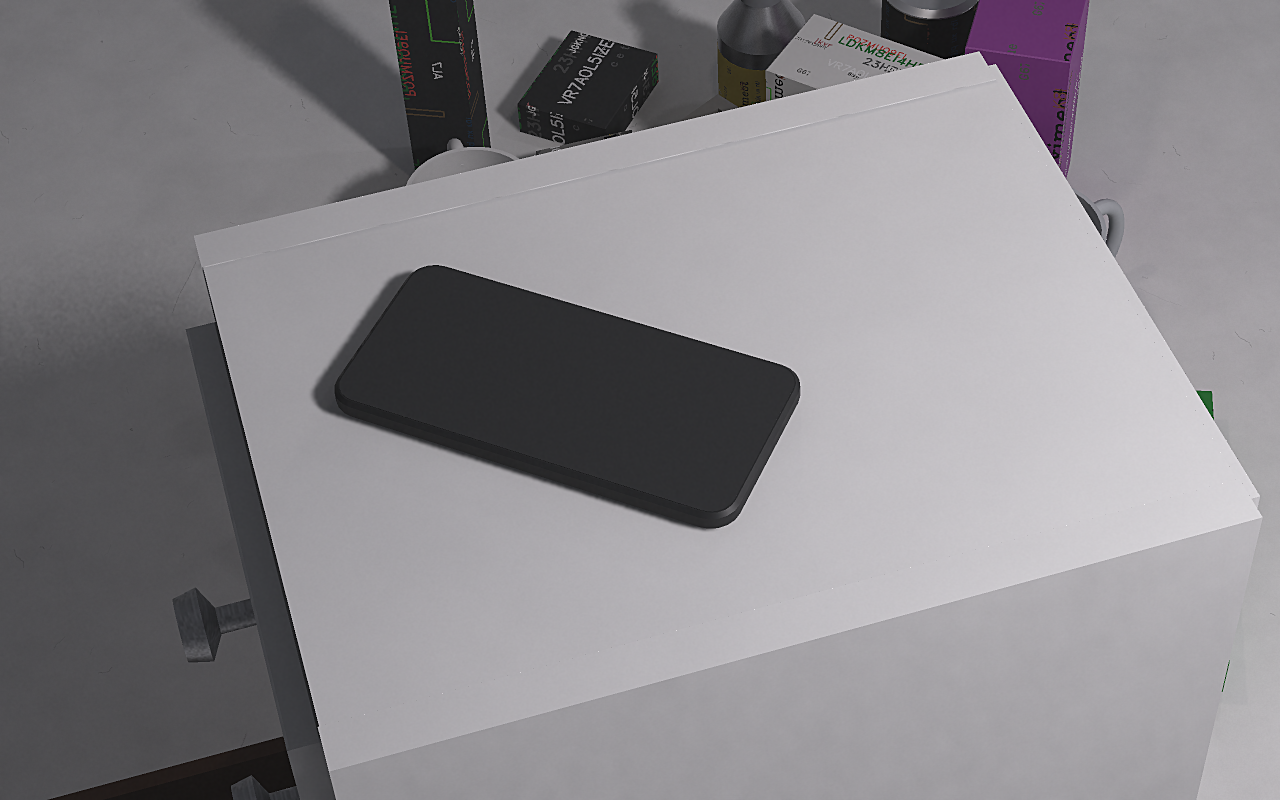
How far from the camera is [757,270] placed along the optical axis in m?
0.900

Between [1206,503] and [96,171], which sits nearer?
[1206,503]

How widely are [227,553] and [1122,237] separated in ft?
1.962

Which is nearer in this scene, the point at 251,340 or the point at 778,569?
the point at 778,569

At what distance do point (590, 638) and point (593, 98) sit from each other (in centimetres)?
95.9

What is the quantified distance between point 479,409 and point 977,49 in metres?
0.744

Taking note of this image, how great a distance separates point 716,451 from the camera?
2.731 ft

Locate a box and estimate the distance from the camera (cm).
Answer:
[588,90], 171.3 cm

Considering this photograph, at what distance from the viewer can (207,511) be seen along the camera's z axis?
4.955 ft

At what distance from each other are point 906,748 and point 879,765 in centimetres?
1.2

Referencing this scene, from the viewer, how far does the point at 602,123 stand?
1690mm

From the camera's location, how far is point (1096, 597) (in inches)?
32.25

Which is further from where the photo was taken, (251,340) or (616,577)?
(251,340)

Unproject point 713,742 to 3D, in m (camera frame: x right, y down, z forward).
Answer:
(0.025, 0.114, 0.815)

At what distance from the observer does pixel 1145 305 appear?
62.64 inches

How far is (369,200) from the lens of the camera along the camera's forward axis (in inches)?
36.75

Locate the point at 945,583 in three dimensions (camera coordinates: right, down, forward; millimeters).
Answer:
(100, 60, 801)

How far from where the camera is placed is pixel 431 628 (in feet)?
2.620
